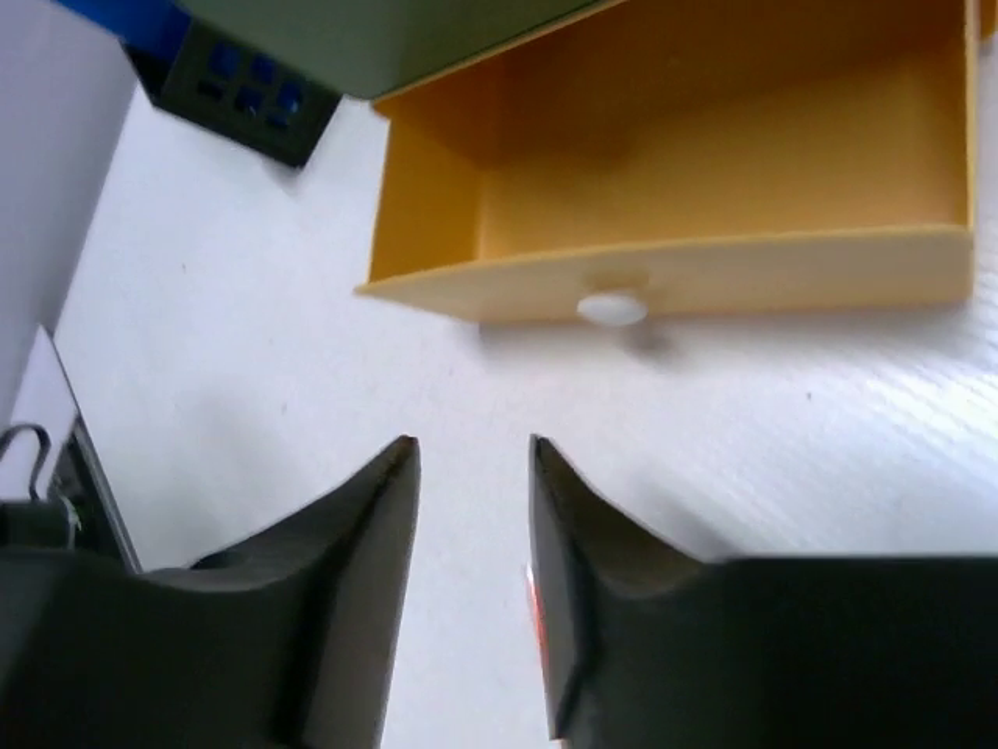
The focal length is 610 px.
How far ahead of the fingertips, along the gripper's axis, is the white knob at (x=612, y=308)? about 0.056 m
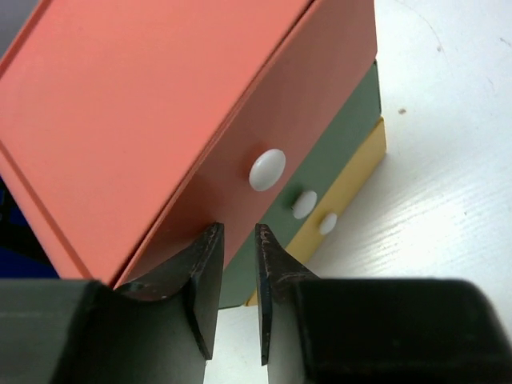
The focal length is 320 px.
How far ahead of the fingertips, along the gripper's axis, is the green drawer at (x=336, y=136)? about 0.077 m
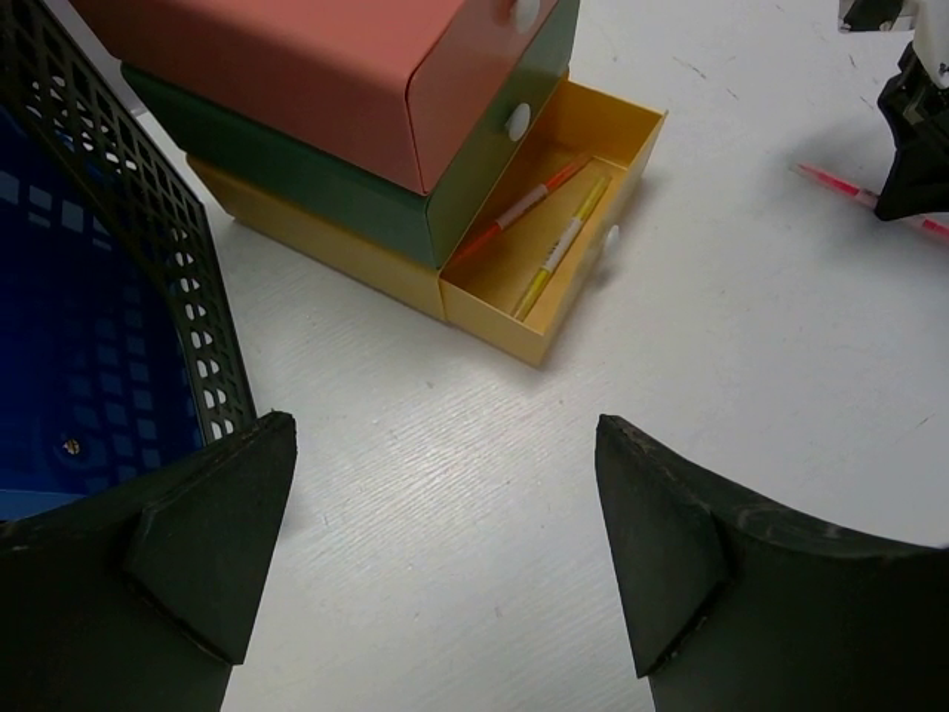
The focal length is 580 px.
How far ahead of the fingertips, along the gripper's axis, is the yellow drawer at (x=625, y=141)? about 0.314 m
